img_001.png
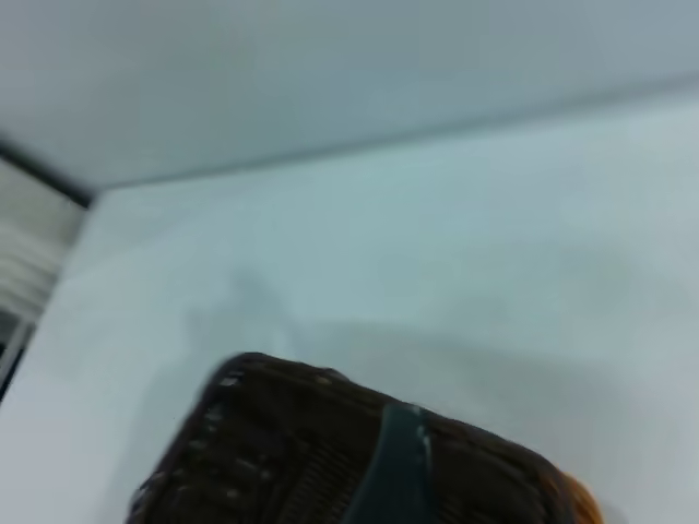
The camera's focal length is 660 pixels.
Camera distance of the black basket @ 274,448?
562 millimeters.

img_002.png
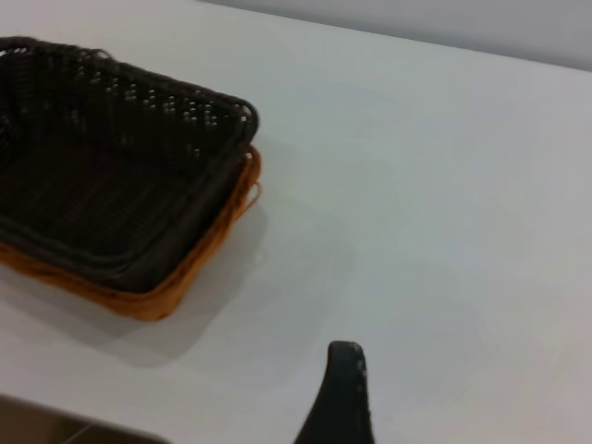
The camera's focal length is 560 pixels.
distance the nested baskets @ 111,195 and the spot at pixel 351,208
244 millimeters.

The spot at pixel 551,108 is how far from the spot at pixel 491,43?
143 millimeters.

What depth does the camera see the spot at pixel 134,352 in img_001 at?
811 millimeters.

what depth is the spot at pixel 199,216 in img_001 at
882 millimeters.

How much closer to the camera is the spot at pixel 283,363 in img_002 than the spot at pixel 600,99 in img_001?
121 millimeters.

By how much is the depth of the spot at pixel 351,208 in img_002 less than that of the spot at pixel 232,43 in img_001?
109 millimeters.

